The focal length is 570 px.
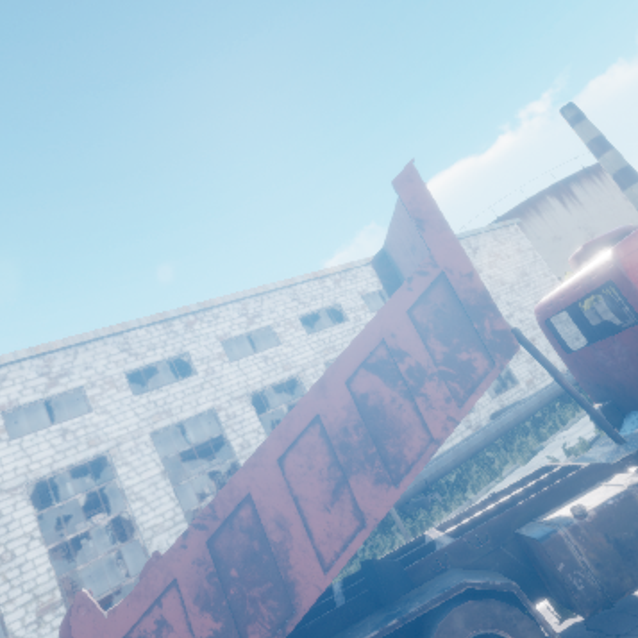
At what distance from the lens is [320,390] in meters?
6.67

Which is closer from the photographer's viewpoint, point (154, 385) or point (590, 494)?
point (590, 494)

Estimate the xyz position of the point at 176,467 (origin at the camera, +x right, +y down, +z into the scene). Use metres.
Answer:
(-9.81, 9.94, 38.79)

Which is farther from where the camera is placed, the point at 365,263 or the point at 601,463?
the point at 365,263

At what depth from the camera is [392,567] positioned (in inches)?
264

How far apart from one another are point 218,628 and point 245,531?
941mm

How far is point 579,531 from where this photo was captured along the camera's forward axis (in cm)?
632

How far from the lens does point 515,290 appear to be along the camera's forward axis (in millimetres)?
38076

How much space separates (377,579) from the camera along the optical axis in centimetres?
658

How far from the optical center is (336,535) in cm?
634

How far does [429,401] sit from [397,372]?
0.46m

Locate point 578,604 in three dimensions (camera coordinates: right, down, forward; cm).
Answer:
(255, 284, 633)

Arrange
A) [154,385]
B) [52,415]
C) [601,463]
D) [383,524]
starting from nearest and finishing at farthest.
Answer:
[601,463]
[383,524]
[52,415]
[154,385]

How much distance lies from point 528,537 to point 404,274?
4.44 m

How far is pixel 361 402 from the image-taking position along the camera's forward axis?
21.9 ft

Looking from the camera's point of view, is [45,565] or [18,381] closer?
[45,565]

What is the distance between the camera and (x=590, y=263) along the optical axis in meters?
8.01

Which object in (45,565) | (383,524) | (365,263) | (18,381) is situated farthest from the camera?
(365,263)

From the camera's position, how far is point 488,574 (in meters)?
6.78

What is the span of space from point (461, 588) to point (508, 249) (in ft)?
120

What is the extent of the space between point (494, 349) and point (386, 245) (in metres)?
3.67

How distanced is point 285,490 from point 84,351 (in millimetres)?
16976

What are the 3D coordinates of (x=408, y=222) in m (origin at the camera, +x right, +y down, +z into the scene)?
(1.26, -1.42, 8.40)
